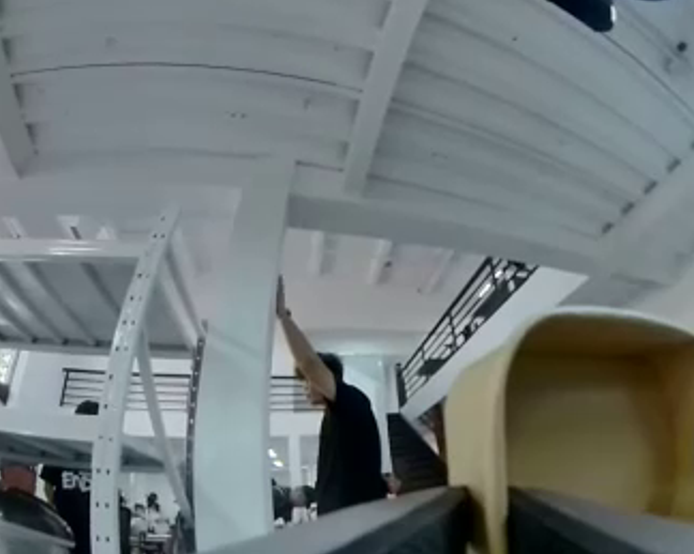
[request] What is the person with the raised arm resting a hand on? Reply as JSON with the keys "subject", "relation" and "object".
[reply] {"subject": "person's hand", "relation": "on", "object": "white pillar"}
[request] I'm trying to tell which is farther from the camera, the spot at (337,125) or the tan container at (609,424).
[reply] The spot at (337,125)
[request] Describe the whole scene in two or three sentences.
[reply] A gripper holds an empty tan container in the lower right, in a large white indoor space with beams overhead. A person in a black shirt stands with one arm raised against a white pillar, and metal shelving stands on the left. More people can be seen in the background, along with black railings on an upper level.
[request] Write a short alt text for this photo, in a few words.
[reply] Tilted wrist-camera view of a busy indoor workspace
